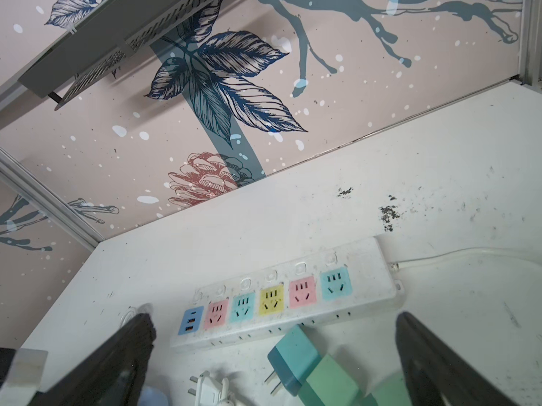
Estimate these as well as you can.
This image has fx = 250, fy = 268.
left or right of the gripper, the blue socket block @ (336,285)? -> Right
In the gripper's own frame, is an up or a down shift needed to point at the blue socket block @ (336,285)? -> Down
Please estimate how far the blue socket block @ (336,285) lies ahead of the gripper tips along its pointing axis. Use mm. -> 141 mm
